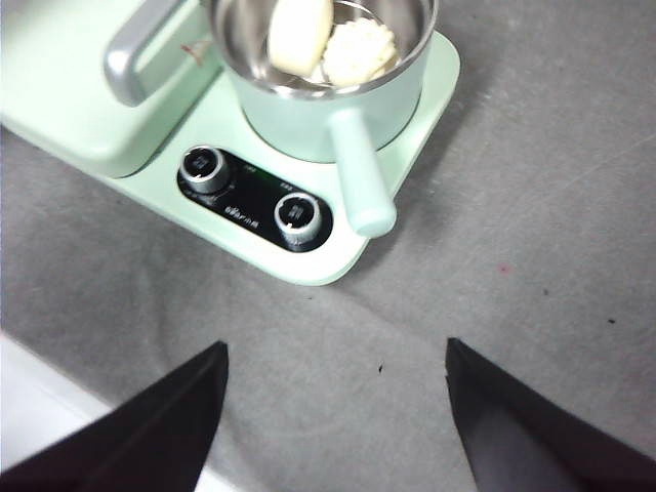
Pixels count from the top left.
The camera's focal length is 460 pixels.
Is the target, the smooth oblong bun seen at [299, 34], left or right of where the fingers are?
Left
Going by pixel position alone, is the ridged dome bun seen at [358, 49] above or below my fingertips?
Above
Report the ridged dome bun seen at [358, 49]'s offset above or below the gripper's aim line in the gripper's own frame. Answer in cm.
8.2 centimetres up
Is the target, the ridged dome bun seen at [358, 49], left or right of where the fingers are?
Right
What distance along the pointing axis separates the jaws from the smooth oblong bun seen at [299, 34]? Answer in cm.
Around 25.0 centimetres
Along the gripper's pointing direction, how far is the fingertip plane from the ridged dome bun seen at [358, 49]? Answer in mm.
Around 249 millimetres
